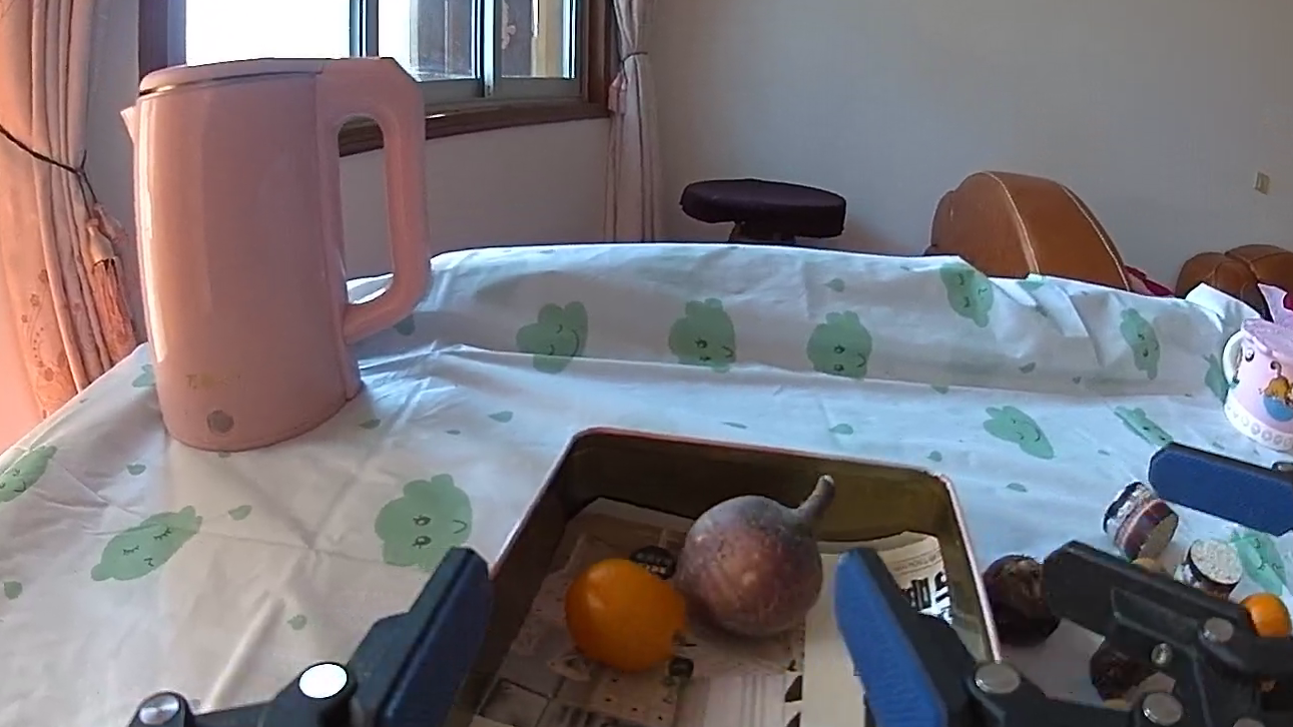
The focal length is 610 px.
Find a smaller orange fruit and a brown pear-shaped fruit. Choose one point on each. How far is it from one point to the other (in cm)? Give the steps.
Smaller orange fruit: at (624, 616), depth ≈ 17.6 cm
Brown pear-shaped fruit: at (752, 562), depth ≈ 18.2 cm
Offset across the image ≈ 4.2 cm
Depth offset = 18.2 − 17.6 = 0.6 cm
Total distance = √(offset across the image² + depth offset²) = √(4.2² + 0.6²) = 4.2 cm
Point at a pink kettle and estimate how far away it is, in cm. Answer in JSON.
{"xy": [251, 313], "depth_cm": 27.6}
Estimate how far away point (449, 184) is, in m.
1.45
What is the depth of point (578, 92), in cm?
208.6
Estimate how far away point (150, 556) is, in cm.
20.7
